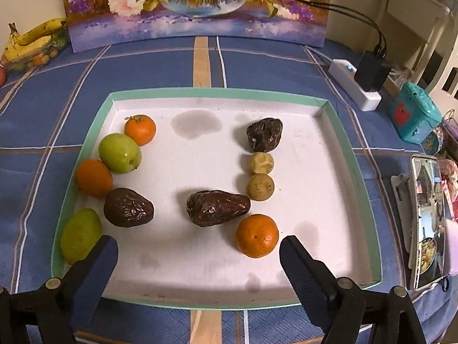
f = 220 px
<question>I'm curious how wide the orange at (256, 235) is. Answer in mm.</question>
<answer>35</answer>
